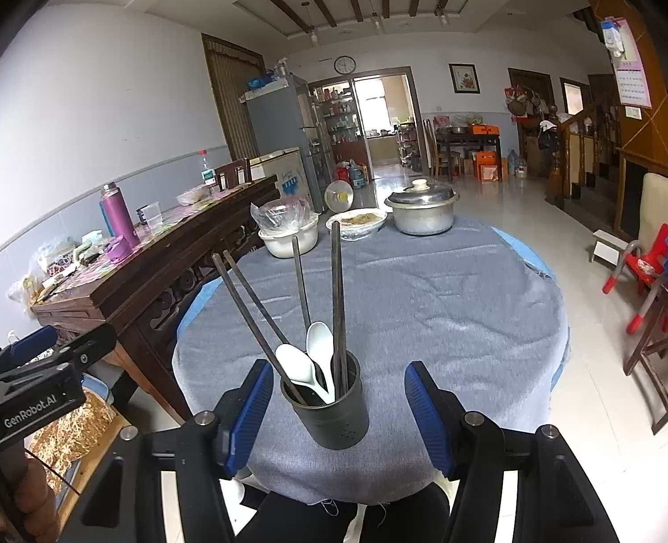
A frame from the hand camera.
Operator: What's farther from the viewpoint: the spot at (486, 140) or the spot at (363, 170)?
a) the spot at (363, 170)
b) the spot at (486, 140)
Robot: a
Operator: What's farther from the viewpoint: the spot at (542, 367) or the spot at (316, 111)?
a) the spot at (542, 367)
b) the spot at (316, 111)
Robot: b
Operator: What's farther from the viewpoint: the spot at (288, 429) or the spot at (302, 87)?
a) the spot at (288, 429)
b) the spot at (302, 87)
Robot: b
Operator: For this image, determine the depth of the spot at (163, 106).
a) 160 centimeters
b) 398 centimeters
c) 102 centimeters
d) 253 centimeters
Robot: a
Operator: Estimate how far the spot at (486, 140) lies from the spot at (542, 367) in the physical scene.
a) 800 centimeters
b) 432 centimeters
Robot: b
